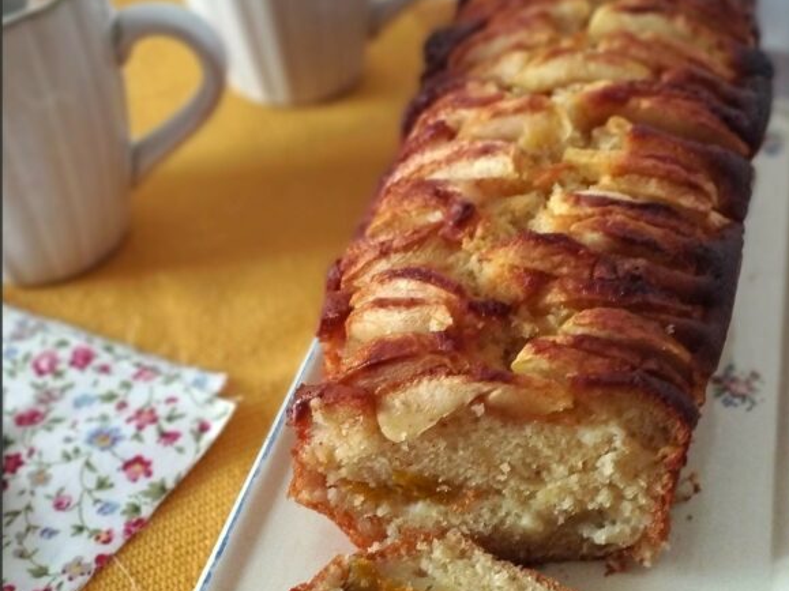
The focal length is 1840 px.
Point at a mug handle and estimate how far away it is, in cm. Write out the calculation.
Position in the image: (207, 87)
Edges: (169, 7), (172, 150)
Apparent size = √((172 - 169)² + (150 - 7)²) = 143 px
Real size ≈ 4.6 cm
Distance from the camera = focal length × real size / apparent size = 1840 × 4.6 / 143 = 59.2 cm
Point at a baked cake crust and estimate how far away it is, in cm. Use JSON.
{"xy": [548, 258], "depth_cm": 46.5}
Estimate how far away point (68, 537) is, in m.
0.49
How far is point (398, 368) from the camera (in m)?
0.45
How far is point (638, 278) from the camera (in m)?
0.47
